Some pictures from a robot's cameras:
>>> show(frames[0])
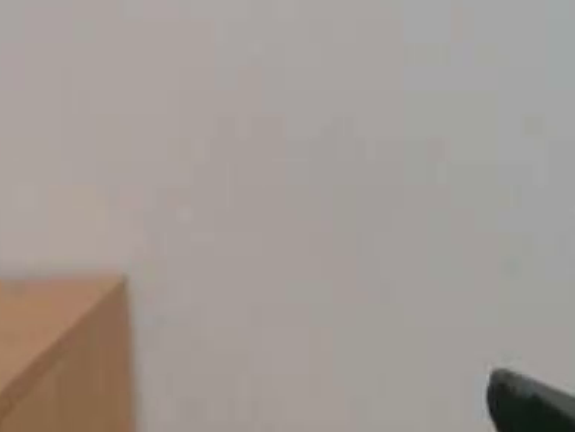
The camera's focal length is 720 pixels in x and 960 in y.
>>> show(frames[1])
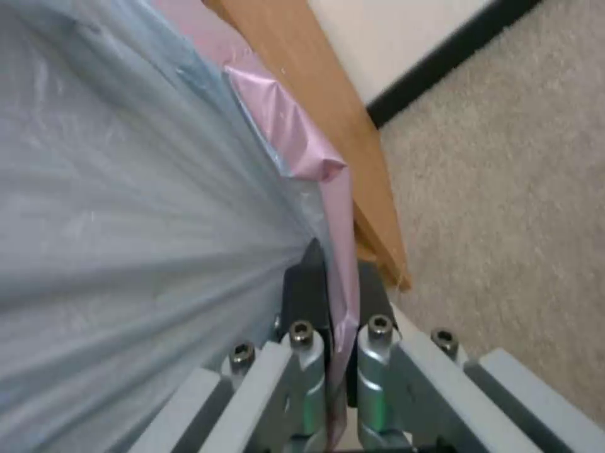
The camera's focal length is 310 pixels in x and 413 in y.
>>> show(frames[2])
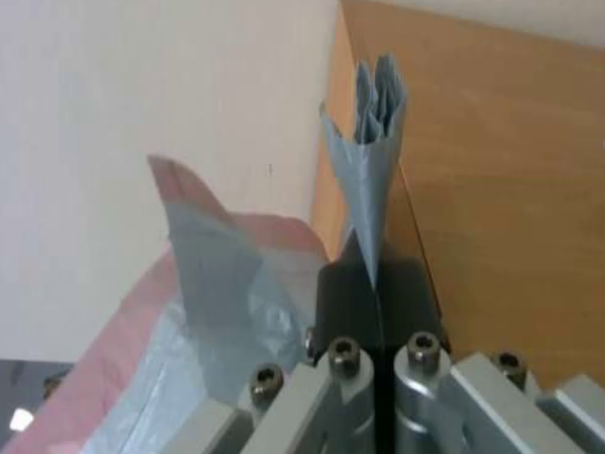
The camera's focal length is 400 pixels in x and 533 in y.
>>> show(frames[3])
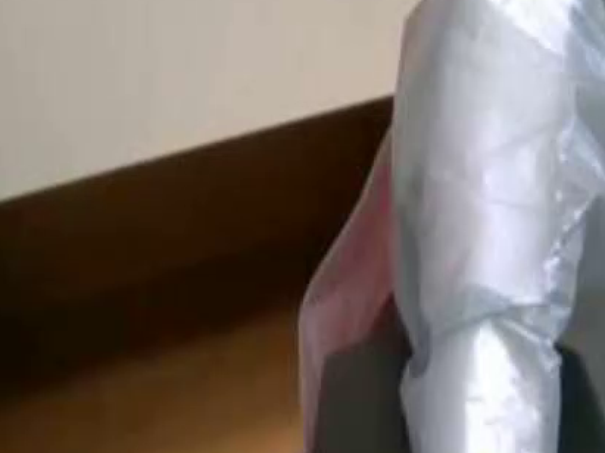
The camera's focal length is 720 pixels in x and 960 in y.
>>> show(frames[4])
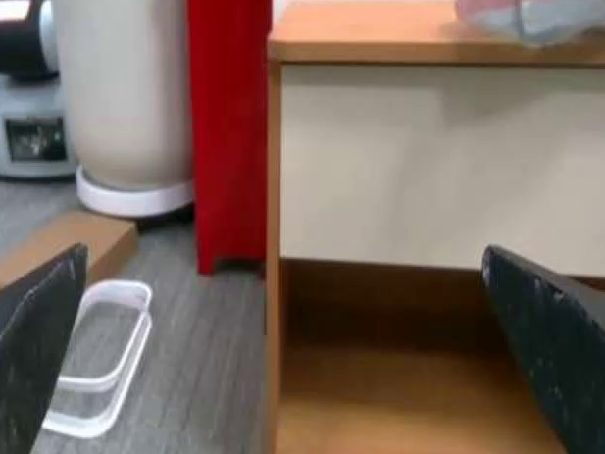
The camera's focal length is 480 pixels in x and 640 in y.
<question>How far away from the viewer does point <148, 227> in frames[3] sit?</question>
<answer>Its depth is about 69.4 cm.</answer>
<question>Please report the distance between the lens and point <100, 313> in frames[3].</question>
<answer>That's 67.7 cm.</answer>
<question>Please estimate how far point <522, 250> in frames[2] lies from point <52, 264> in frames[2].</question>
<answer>It comes to 48.0 cm.</answer>
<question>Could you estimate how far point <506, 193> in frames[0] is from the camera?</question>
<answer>Roughly 66.7 cm.</answer>
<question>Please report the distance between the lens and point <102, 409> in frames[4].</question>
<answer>Point <102, 409> in frames[4] sits about 70.6 cm away.</answer>
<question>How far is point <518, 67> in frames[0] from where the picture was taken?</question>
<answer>Its depth is about 65.6 cm.</answer>
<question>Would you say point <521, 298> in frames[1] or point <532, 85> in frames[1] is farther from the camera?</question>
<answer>Point <532, 85> in frames[1] is further.</answer>
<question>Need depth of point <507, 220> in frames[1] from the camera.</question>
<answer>About 40.6 cm.</answer>
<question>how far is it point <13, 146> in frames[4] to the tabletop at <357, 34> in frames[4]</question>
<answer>I'd say 124.2 cm.</answer>
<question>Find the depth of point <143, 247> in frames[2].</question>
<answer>Estimated at 46.6 cm.</answer>
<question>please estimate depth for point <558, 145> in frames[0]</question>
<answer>The depth is 66.2 cm.</answer>
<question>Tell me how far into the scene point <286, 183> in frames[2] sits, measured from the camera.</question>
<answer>It's about 43.1 cm away.</answer>
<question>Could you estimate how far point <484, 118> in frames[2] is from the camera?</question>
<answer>I'd estimate 24.2 cm.</answer>
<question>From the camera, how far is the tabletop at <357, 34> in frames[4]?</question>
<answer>That's 42.8 cm.</answer>
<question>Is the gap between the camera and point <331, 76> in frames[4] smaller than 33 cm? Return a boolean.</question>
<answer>False</answer>
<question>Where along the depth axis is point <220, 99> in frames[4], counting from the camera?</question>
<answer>91.4 cm or so.</answer>
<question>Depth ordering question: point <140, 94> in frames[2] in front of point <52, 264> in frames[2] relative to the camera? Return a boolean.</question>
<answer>True</answer>
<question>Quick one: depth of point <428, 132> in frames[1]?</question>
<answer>About 57.6 cm from the camera.</answer>
